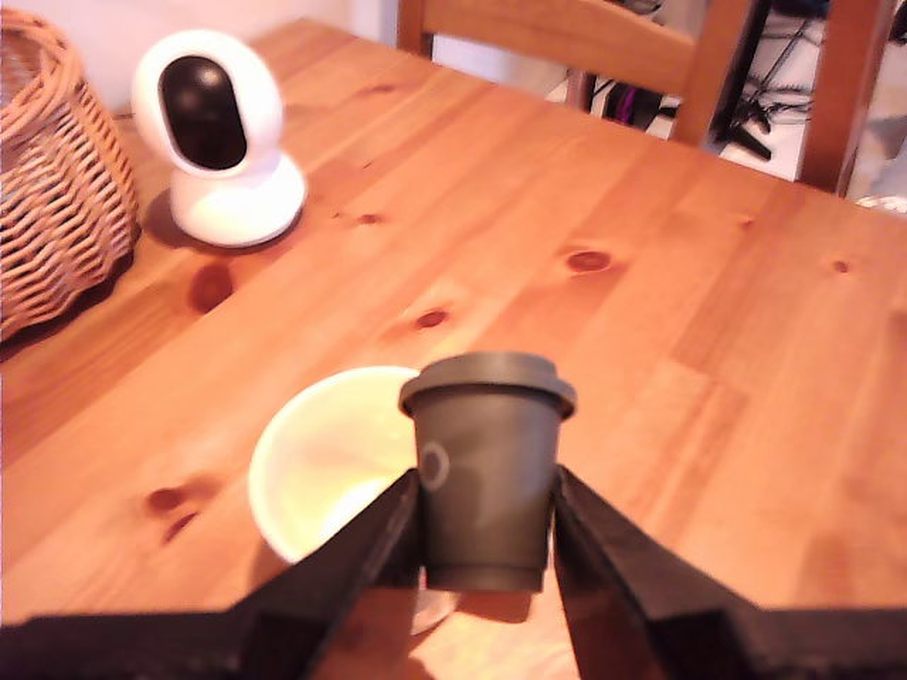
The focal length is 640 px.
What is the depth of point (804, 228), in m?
0.423
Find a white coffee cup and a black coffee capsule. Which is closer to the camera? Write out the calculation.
White coffee cup: pixel (323, 465), depth ≈ 26.0 cm
Black coffee capsule: pixel (485, 459), depth ≈ 11.2 cm
Compare the depths: 11.2 < 26.0
Closer: black coffee capsule
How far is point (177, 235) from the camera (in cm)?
42.2
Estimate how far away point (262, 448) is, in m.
0.225
